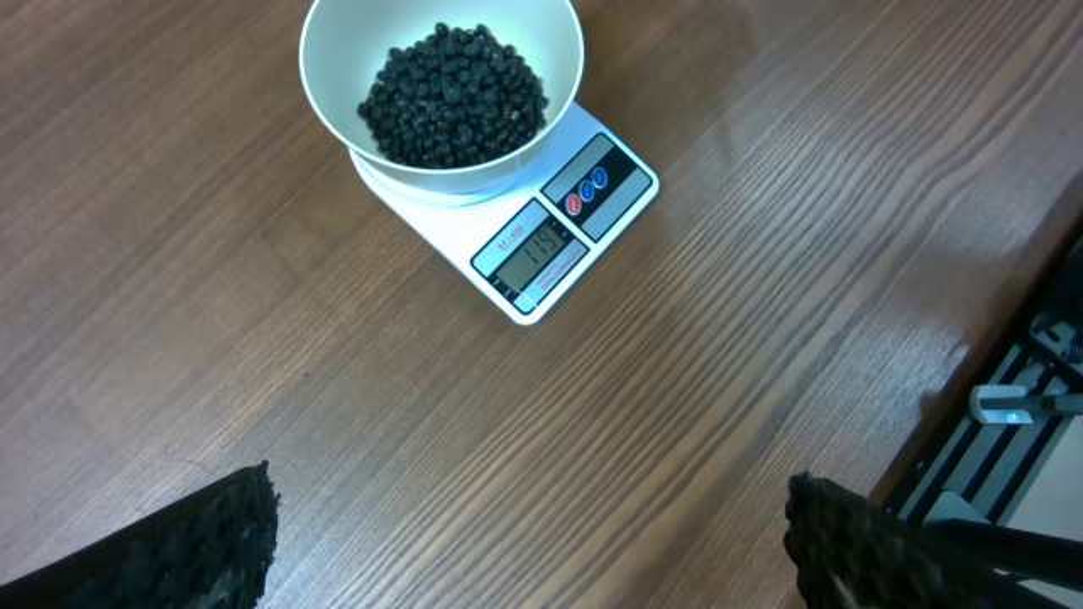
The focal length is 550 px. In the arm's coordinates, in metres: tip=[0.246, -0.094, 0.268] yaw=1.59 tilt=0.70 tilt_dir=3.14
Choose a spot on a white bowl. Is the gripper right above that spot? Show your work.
White bowl: at (356, 27)
Going straight down, the gripper lands at: (533, 456)
Gap right in the picture: about -0.118 m
Gap up in the picture: about 0.268 m
Picture right, in the arm's axes = (cos(yaw), sin(yaw)) = (cos(1.59), sin(1.59)) = (-0.019, 1.000)
Picture up, in the arm's axes = (-sin(yaw), cos(yaw)) = (-1.000, -0.019)
Move = gap right * picture right + gap up * picture up = -0.118 * (-0.019, 1.000) + 0.268 * (-1.000, -0.019) = (-0.266, -0.123) m
Target = tip + move = (0.246, -0.094) + (-0.266, -0.123) = (-0.020, -0.217) m
Length of the move = sqrt((-0.266)^2 + (-0.123)^2) = 0.293 m
Lined up (within 0.02 m)? 0.293 >= 0.02, so no
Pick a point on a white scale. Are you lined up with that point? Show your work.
White scale: at (535, 229)
Going straight down, the gripper lands at: (533, 456)
Gap right in the picture: about 0.000 m
Gap up in the picture: about 0.154 m
Picture right, in the arm's axes = (cos(yaw), sin(yaw)) = (cos(1.59), sin(1.59)) = (-0.019, 1.000)
Picture up, in the arm's axes = (-sin(yaw), cos(yaw)) = (-1.000, -0.019)
Move = gap right * picture right + gap up * picture up = 0.000 * (-0.019, 1.000) + 0.154 * (-1.000, -0.019) = (-0.154, -0.003) m
Target = tip + move = (0.246, -0.094) + (-0.154, -0.003) = (0.092, -0.097) m
Length of the move = sqrt((-0.154)^2 + (-0.003)^2) = 0.154 m
Lined up (within 0.02 m)? 0.154 >= 0.02, so no
